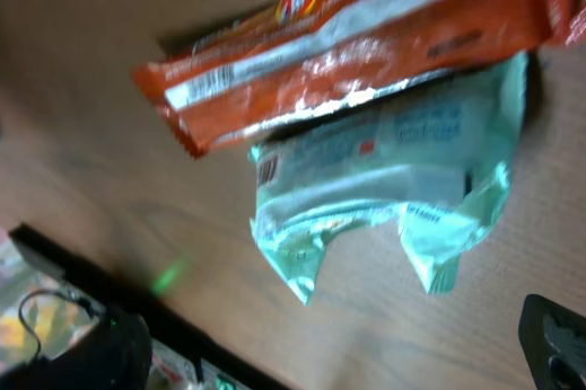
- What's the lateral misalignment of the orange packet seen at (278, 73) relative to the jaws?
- left: 16 mm
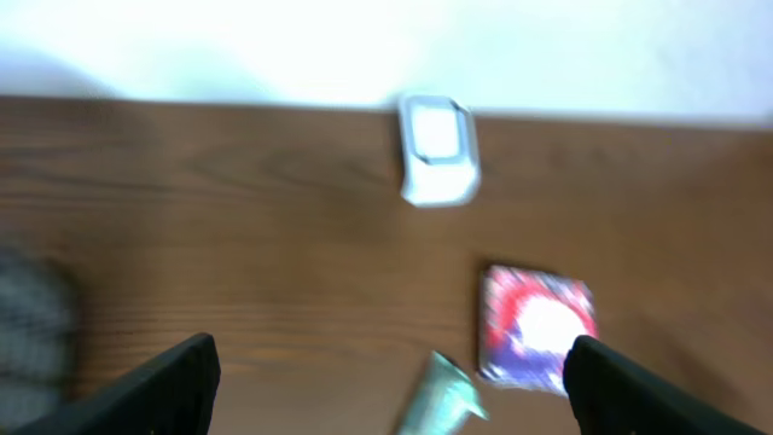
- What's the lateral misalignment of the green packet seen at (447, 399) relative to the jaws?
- right: 57 mm
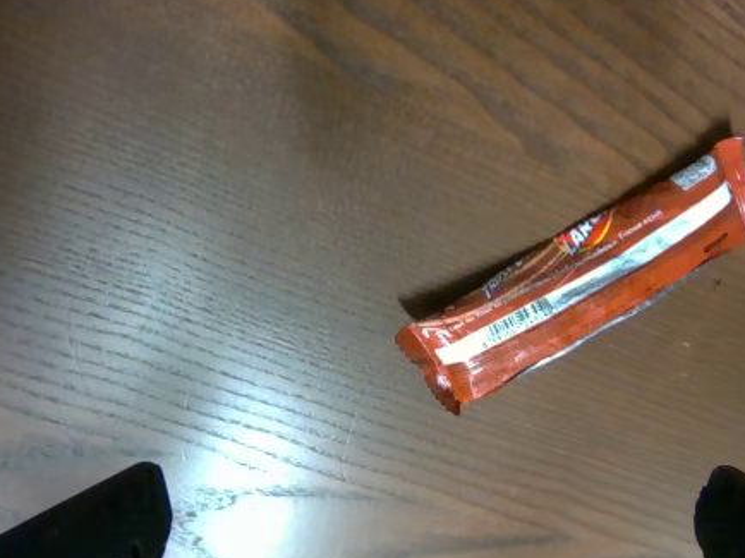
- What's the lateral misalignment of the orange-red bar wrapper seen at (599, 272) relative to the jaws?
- right: 75 mm
